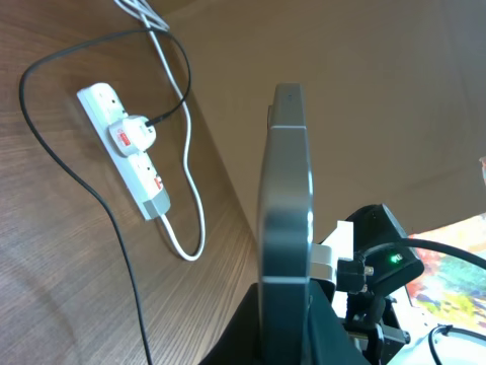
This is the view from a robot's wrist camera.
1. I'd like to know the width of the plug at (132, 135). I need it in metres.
around 0.056 m
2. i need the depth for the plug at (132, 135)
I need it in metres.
around 0.431 m
